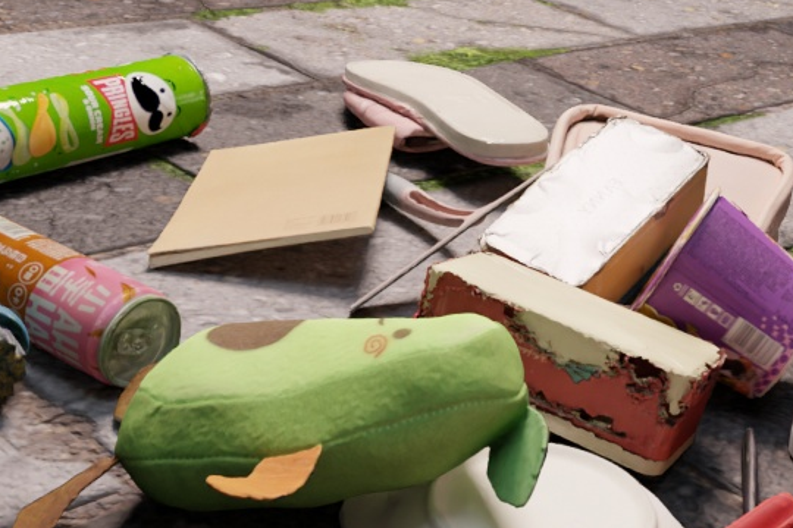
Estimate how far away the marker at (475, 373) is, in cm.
80.3
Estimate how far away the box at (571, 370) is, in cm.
76.3
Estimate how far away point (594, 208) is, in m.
0.864
